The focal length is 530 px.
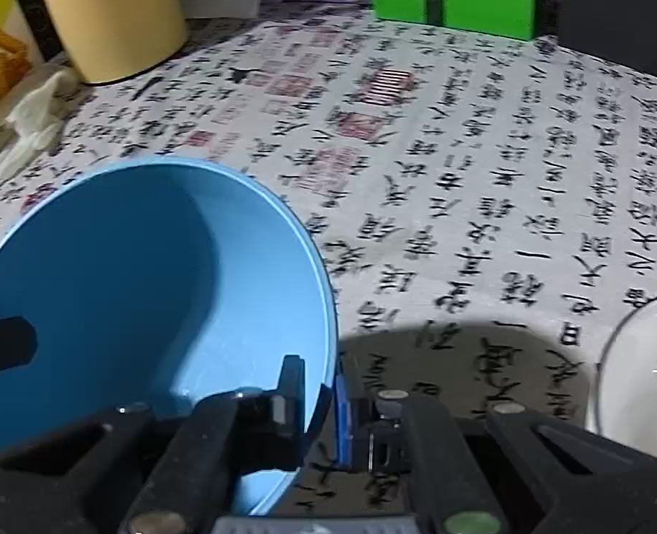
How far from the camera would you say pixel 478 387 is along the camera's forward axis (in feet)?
0.86

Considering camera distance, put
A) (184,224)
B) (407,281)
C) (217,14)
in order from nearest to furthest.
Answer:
1. (184,224)
2. (407,281)
3. (217,14)

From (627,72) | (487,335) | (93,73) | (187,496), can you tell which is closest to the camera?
(187,496)

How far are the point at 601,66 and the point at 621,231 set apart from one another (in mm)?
223

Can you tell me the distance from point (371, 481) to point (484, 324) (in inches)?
4.18

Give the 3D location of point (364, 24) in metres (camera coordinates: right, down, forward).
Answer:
(0.040, -0.264, 0.543)

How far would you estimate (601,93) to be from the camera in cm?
41.5

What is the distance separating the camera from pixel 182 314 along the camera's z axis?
22.0 cm

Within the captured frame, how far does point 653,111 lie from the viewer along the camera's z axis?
15.48 inches

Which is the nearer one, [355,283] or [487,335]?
[487,335]

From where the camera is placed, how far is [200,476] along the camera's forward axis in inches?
2.67

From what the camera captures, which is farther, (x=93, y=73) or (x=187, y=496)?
(x=93, y=73)

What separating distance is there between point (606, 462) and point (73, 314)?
0.20 m

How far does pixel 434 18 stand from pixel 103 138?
0.36 metres

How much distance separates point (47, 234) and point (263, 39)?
1.409 ft

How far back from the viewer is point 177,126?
1.488ft

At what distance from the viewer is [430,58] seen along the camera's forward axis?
468 mm

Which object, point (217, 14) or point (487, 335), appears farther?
point (217, 14)

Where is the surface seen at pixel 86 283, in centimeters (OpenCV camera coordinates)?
(-9.8, 0.8, 20.3)

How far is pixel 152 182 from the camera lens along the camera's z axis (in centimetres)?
19.1

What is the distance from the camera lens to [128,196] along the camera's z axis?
194 mm

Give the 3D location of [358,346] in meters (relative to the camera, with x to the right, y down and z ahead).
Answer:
(0.016, 0.043, 0.289)

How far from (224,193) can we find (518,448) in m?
0.14
